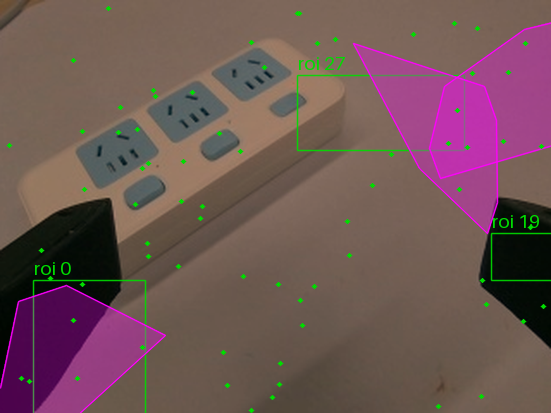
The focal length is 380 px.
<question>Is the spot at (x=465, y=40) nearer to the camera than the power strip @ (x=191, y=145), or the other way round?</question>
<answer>The power strip @ (x=191, y=145)</answer>
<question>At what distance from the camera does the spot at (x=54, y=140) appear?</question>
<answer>239 millimetres</answer>
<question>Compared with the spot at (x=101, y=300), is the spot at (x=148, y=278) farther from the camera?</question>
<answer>Yes</answer>
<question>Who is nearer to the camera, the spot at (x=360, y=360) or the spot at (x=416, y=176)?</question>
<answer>The spot at (x=360, y=360)</answer>
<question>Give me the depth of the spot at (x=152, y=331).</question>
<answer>168 millimetres</answer>
